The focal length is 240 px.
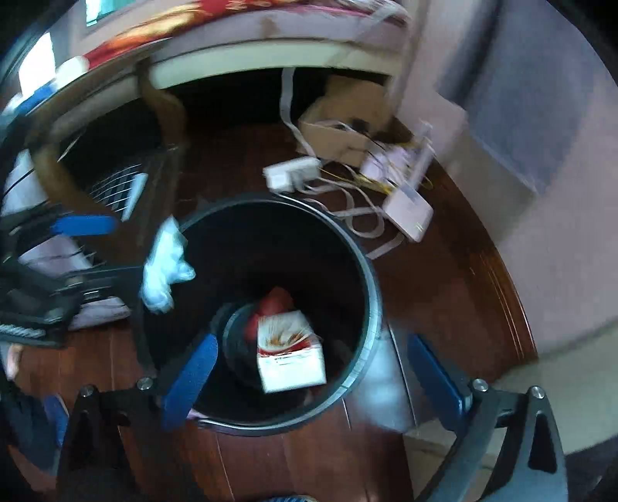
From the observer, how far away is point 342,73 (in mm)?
620

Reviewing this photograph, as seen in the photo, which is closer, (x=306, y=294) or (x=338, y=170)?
(x=306, y=294)

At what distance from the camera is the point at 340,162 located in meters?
0.64

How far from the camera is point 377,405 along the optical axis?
1.211 ft

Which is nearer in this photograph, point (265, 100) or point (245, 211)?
point (245, 211)

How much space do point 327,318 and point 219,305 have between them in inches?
7.14

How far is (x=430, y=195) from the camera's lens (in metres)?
0.64

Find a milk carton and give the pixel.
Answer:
(290,355)

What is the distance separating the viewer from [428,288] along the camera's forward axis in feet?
1.61

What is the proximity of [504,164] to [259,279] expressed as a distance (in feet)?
1.43

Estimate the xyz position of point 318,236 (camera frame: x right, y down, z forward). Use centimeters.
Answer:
(0.8, -3.4, 26.8)

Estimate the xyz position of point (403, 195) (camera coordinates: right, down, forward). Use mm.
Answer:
(233, -181, 551)

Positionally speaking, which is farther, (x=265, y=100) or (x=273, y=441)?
(x=265, y=100)

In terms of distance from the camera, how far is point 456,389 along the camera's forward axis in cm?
6.4

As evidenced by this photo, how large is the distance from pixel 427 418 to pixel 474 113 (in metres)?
0.59

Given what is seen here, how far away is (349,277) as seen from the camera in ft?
0.83

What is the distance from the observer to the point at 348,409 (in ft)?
1.20

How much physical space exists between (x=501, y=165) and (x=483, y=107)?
22.8 centimetres
